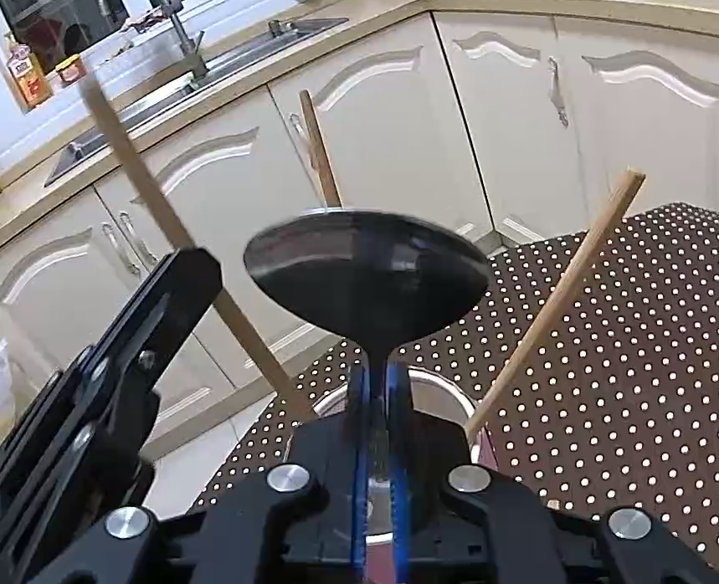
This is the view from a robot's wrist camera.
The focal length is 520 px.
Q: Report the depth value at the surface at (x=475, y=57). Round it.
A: about 40 inches
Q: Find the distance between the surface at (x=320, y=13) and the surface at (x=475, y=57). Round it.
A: about 22 inches
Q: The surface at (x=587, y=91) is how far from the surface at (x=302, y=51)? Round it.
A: about 23 inches
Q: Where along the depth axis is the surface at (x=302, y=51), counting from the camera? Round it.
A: about 40 inches
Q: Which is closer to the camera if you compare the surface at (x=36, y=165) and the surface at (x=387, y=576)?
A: the surface at (x=387, y=576)
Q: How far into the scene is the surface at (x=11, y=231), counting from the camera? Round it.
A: about 36 inches
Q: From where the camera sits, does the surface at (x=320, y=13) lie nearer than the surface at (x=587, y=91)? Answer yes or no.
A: no
